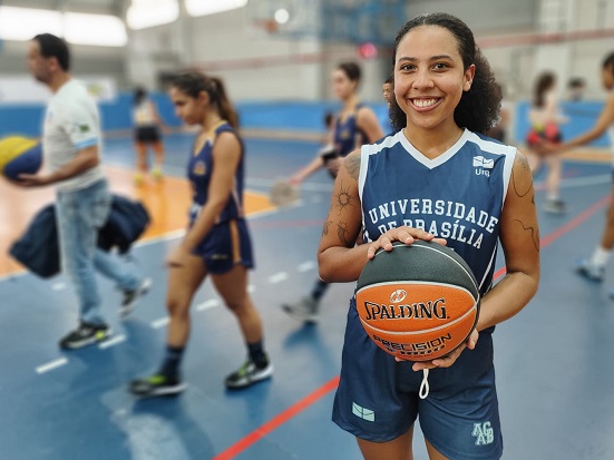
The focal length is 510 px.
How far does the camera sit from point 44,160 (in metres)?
3.68

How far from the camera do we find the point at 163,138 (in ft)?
62.5

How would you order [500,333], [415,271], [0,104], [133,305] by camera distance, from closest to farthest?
[415,271], [500,333], [133,305], [0,104]

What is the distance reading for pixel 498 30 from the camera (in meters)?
16.2

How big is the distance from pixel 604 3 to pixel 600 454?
46.5 ft

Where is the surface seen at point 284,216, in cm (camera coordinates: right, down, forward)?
(-33, -20, 758)

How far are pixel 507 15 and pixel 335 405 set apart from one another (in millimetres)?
17096

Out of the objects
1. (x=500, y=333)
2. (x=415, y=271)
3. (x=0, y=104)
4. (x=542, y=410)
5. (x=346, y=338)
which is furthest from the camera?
(x=0, y=104)

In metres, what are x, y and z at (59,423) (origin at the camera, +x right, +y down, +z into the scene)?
(-1.41, 1.11, 2.93)

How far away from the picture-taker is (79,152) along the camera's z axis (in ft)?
11.5

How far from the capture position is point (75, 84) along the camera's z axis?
140 inches

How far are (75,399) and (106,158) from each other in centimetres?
1200

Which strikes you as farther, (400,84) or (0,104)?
(0,104)

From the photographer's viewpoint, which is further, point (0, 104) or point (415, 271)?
point (0, 104)

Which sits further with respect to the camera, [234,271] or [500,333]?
[500,333]

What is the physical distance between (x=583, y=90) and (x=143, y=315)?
519 inches

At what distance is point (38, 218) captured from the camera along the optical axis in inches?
153

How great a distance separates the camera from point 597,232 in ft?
21.0

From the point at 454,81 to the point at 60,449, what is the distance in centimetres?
267

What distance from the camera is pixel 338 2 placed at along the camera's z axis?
17582 millimetres

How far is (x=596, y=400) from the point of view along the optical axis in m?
3.03

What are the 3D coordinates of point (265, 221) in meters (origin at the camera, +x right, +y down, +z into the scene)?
(-0.59, -0.13, 7.35)

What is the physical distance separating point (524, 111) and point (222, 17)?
45.7ft
